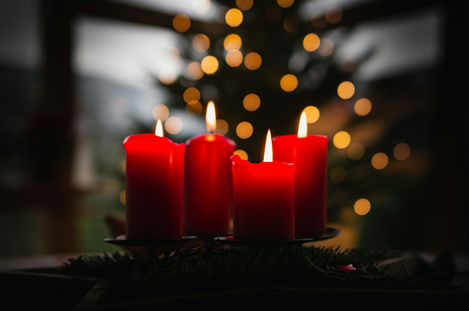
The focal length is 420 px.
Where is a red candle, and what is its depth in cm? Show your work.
Position in the image: (208, 182)
Opposite edges: (206, 236), (211, 101)
Size in pixels = √((211 − 206)² + (236 − 101)²) = 135 px
True size ≈ 15.2 cm
Distance from the camera = focal length × true size ÷ size in pixels = 420 × 15.2 ÷ 135 = 47.3 cm
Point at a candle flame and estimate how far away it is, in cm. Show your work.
Position in the image: (268, 148)
Opposite edges: (268, 161), (269, 128)
Size in pixels = √((269 − 268)² + (161 − 128)²) = 33 px
True size ≈ 3.3 cm
Distance from the camera = focal length × true size ÷ size in pixels = 420 × 3.3 ÷ 33 = 42.0 cm
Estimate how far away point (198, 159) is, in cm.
46.9
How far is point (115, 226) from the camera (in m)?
0.59
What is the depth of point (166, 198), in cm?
42.8
